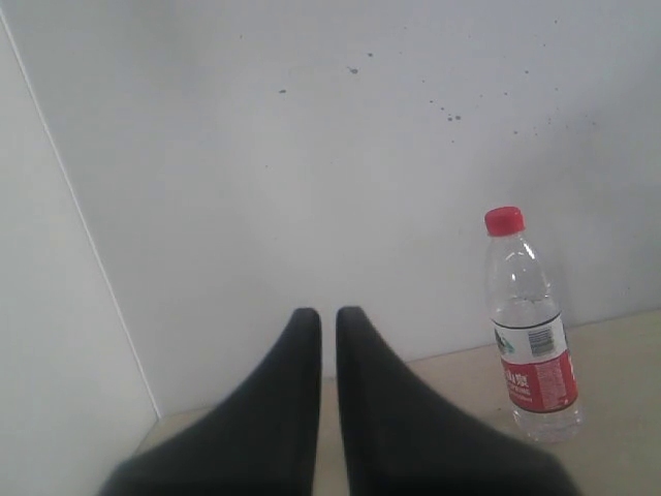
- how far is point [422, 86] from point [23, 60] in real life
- roughly 51.8cm
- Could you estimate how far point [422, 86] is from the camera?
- roughly 65.0cm
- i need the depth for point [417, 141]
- roughly 66.5cm
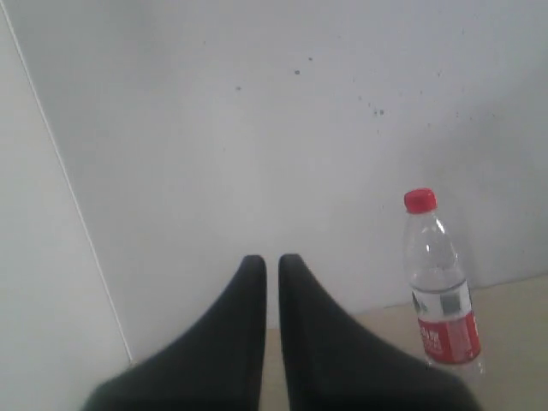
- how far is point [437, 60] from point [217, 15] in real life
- roughly 34.0cm
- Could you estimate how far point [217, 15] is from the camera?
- roughly 65.2cm
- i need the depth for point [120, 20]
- roughly 66.2cm
